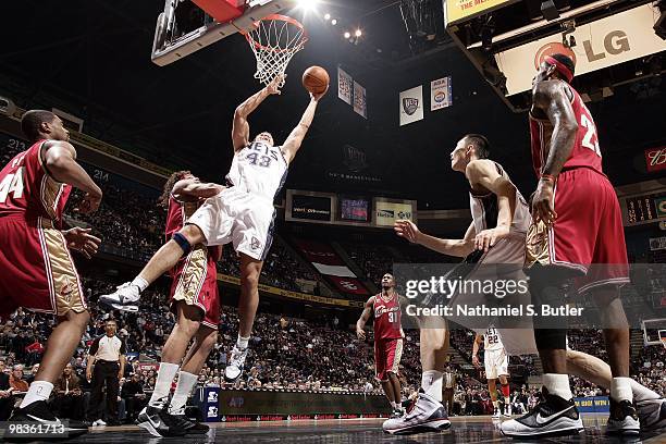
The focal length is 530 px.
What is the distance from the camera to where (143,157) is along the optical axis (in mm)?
22562

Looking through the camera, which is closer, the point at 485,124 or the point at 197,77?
the point at 197,77

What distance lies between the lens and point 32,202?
9.70 ft

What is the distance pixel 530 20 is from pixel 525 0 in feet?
0.95

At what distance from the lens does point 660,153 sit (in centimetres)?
2234

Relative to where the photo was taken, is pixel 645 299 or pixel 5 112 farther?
pixel 645 299

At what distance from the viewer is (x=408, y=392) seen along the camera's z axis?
52.9ft

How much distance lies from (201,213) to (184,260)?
1.46 ft

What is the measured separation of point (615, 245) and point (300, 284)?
79.9ft

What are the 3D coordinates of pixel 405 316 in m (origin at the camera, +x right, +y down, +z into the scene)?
(1.17, 1.53, 8.55)

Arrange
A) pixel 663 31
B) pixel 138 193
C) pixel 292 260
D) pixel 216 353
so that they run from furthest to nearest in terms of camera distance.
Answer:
pixel 292 260
pixel 138 193
pixel 216 353
pixel 663 31

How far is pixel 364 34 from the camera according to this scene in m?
16.6

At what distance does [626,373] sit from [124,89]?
67.0 ft

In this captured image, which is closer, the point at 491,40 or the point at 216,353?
the point at 491,40

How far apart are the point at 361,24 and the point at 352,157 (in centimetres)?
924

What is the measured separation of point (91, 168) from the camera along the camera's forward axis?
69.0 ft

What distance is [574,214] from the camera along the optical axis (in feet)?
8.64

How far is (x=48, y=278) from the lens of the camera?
2.80 m

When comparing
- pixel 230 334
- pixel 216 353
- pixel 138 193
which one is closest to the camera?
pixel 216 353

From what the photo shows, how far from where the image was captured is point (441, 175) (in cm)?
2872

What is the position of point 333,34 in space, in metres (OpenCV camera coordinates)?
(0.02, -6.12, 17.17)

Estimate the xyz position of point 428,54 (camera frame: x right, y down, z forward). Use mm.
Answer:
(3296, -5783, 18234)

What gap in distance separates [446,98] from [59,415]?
47.0 ft
